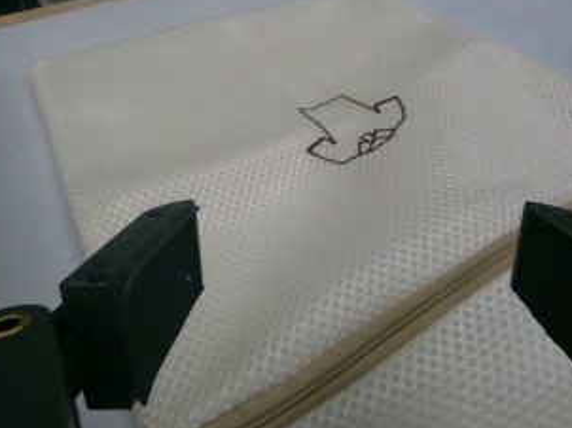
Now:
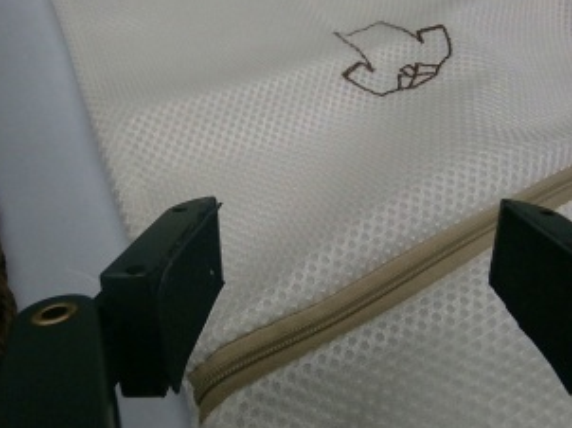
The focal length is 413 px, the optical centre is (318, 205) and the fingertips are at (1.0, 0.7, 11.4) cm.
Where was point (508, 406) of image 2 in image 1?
out of view
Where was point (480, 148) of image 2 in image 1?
[440, 210]
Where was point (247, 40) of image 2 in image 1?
[217, 122]
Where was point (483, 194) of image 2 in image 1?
[448, 253]
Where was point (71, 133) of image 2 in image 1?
[50, 222]
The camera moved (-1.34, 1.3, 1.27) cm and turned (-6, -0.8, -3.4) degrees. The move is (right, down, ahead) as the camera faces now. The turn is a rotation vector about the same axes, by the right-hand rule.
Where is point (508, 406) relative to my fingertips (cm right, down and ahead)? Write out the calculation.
Match in image 1: out of view, so can't triangulate
Depth by eye ≈ 11.0 cm
Right of the camera = (x - centre x) * depth / focal length = (508 - 318) * 11.0 / 413 = 5.1 cm
Down from the camera = (y - centre y) * depth / focal length = (406 - 205) * 11.0 / 413 = 5.4 cm
From the fingertips = (right, down, depth) - fingertips = (5.1, 5.4, 11.0) - (1.0, 0.7, 11.4) = (4.1, 4.7, -0.4) cm
If I closed now, would that point be between the fingertips? no
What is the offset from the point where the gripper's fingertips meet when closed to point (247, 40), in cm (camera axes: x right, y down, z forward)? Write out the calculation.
Match in image 1: (217, 122)
Lens distortion: small
Corrected for the turn = (217, 122) rotated by (6, 0.8, 3.4) degrees = (227, 70)
Parallax in y = 70 - 40 = 30 px
Pixels from centre = 70 - 205 = -135 px
Depth = (focal length * move down - pixels from centre * move ahead) / parallax = (413 * 1.3 - (-135) * 1.27) / 30 = (536.9 - (-171.45)) / 30 = 708.35 / 30 = 23.6 cm
Right of the camera = (x - centre x) * depth / focal length = (247 - 318) * 23.6 / 413 = -4.1 cm
Down from the camera = (y - centre y) * depth / focal length = (40 - 205) * 23.6 / 413 = -9.4 cm
From the fingertips = (right, down, depth) - fingertips = (-4.1, -9.4, 23.6) - (1.0, 0.7, 11.4) = (-5.1, -10.1, 12.2) cm
If I closed now, would that point be between the fingertips? no
